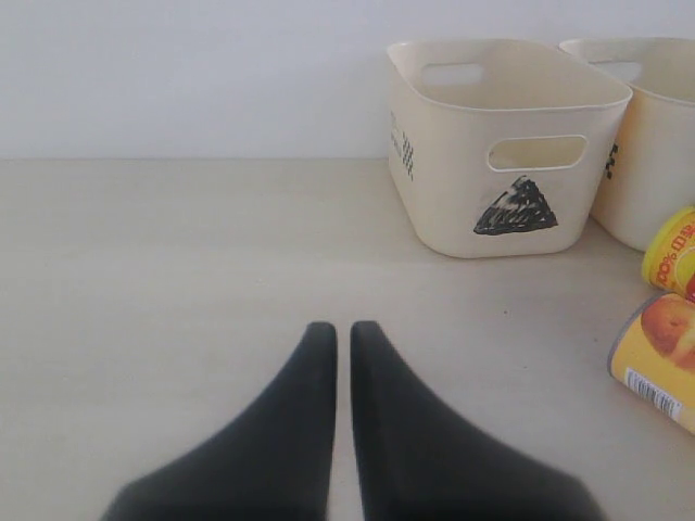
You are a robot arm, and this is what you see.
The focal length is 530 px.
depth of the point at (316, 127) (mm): 665
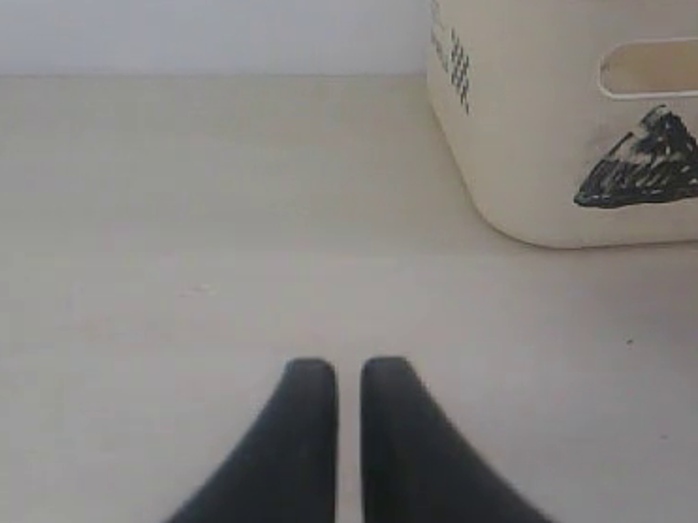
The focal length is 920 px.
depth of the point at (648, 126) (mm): 428
